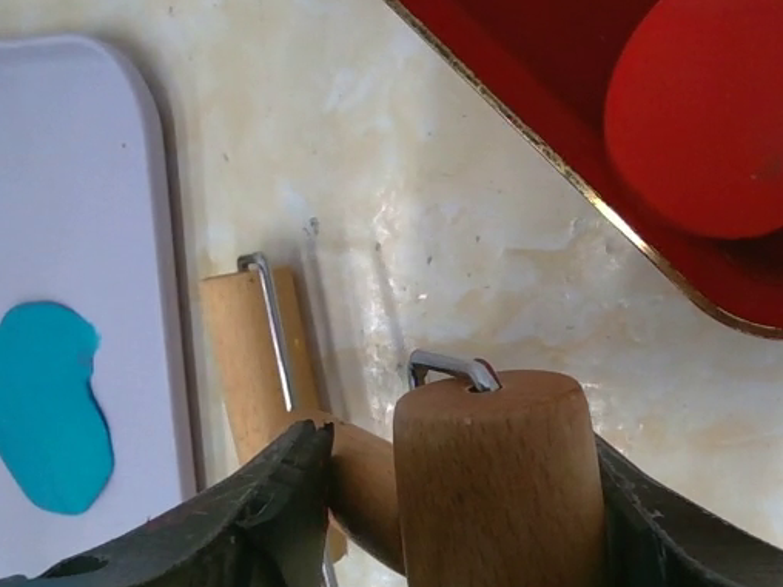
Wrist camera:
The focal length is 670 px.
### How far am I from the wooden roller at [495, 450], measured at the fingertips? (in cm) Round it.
5 cm.

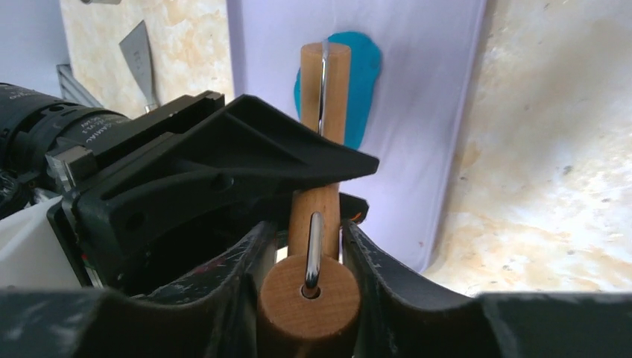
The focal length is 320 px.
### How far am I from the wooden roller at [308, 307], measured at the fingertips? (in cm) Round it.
6 cm.

